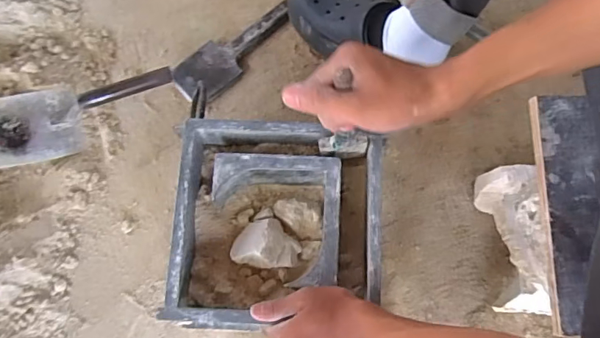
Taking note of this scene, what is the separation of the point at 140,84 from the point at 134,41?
0.113 metres

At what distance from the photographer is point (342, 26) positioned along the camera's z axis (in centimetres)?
65.2

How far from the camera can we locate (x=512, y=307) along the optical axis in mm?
588

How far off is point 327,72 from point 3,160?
0.532 meters

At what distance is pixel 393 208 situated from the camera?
2.141 ft

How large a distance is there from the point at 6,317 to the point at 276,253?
1.239 ft

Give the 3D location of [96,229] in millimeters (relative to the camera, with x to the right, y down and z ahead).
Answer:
(-286, 85, 662)

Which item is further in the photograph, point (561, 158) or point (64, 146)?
point (64, 146)

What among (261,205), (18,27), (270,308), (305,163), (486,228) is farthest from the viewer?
(18,27)

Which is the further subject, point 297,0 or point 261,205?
point 297,0

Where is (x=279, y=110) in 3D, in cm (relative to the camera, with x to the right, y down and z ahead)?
(-3.1, -8.6, 69.9)

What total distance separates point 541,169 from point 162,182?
0.491m

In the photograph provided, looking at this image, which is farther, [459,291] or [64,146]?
[64,146]

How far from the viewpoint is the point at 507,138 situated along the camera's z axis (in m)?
0.688

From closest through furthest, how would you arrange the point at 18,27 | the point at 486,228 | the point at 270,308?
the point at 270,308, the point at 486,228, the point at 18,27

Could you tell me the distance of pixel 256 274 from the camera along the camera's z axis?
0.556m

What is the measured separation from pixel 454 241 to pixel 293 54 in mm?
361

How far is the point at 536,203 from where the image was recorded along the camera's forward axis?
0.506 metres

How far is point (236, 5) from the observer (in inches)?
29.87

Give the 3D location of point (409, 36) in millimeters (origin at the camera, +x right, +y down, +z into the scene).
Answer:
(134, -161, 571)

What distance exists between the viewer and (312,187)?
1.972 feet

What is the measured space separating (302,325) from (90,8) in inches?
24.85

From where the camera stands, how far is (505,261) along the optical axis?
0.641 metres
